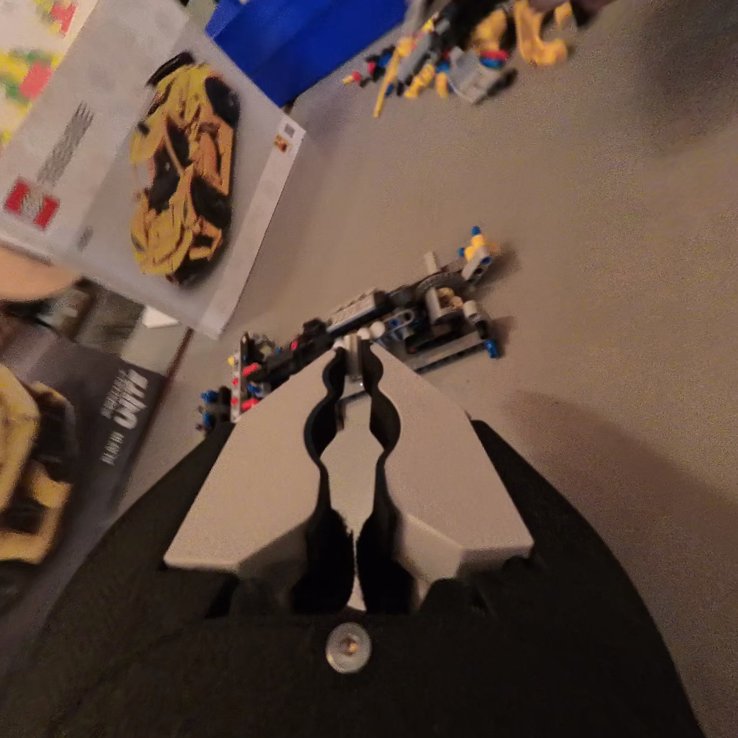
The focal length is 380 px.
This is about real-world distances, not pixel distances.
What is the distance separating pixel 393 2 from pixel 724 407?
0.462 m

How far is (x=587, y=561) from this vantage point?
2.52 inches

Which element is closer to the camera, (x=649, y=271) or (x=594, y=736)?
(x=594, y=736)

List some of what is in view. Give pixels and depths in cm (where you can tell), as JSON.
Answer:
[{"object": "desk", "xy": [615, 300], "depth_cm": 17.8}, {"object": "short grey peg", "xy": [353, 366]}]

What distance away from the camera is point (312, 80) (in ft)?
1.581

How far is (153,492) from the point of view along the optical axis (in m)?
0.074

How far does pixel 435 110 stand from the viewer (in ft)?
1.054

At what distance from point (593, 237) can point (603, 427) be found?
99mm

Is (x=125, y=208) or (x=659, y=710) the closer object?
(x=659, y=710)

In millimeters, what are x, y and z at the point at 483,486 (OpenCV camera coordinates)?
(23, 25, 77)

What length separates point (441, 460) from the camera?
84mm

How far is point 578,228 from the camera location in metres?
0.204

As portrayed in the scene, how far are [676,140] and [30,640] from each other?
0.562 m

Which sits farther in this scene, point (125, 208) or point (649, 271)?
point (125, 208)

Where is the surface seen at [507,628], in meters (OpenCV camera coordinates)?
(0.019, 0.036, 0.051)

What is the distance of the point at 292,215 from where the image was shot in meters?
0.391

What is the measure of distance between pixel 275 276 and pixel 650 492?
1.059 feet

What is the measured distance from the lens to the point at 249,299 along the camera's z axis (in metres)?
0.373
